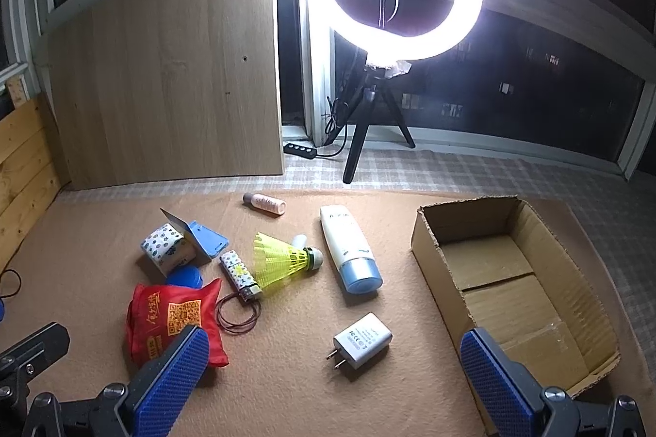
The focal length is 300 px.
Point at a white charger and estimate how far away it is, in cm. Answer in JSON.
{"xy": [361, 341], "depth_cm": 27.0}
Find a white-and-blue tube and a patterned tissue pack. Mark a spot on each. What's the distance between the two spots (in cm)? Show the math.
White-and-blue tube: at (350, 249), depth ≈ 34.4 cm
Patterned tissue pack: at (165, 248), depth ≈ 35.1 cm
Gap across the image ≈ 24.2 cm
Depth gap = 35.1 − 34.4 = 0.7 cm
Distance = √(gap across the image² + depth gap²) = √(24.2² + 0.7²) = 24.2 cm
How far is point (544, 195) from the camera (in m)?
0.47
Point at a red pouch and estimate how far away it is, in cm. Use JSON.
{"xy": [172, 323], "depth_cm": 25.4}
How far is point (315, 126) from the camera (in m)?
0.55
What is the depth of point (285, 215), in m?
0.43
